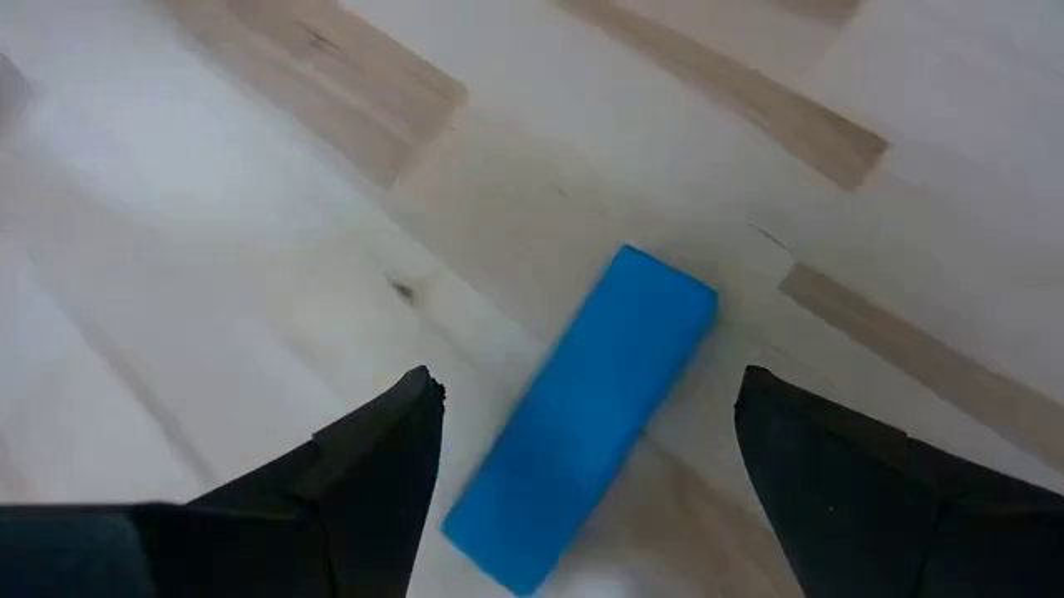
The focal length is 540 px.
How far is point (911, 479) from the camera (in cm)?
6.2
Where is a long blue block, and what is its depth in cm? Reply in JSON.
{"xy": [604, 381], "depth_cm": 11.3}
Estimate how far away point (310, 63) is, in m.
0.173
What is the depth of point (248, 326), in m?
0.156
